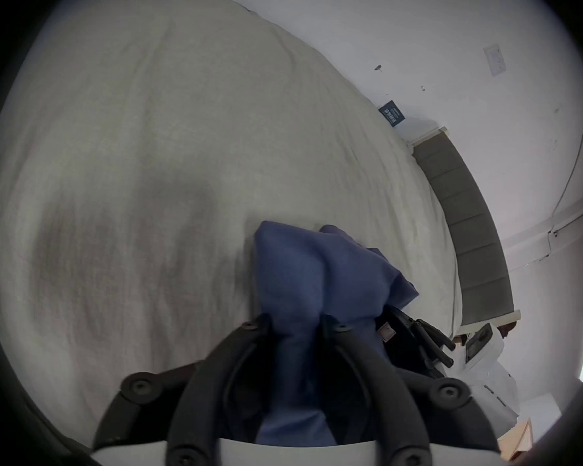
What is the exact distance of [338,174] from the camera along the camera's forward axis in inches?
9.11

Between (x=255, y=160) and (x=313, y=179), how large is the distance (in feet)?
0.226

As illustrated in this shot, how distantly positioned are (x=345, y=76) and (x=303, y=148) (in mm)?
962

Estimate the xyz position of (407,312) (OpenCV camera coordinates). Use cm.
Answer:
(19.8, 13.7, 26.3)

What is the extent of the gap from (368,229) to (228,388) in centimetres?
24.1

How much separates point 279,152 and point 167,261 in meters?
0.138

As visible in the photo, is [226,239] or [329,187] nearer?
[226,239]

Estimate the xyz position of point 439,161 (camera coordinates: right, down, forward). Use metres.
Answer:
(0.867, -0.425, 0.827)

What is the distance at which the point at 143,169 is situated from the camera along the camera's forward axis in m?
0.089

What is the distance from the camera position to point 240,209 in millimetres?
127

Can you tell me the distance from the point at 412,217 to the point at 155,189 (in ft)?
1.689

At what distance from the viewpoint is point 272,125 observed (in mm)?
177

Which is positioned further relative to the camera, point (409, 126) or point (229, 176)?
point (409, 126)

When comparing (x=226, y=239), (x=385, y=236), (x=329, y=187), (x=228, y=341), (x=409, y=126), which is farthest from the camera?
(x=409, y=126)

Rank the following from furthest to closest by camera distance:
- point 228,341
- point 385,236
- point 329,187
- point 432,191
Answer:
point 432,191 > point 385,236 > point 329,187 > point 228,341

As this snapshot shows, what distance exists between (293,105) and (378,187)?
0.208 m

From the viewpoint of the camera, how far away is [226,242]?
113mm

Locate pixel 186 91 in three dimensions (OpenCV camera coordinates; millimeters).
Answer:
(-96, -126, 119)

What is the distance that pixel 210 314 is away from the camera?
9.3 cm

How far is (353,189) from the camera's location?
9.79 inches

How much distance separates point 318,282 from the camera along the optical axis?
118 millimetres

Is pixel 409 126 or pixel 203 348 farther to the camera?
pixel 409 126

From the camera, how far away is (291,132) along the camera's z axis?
19.5 cm
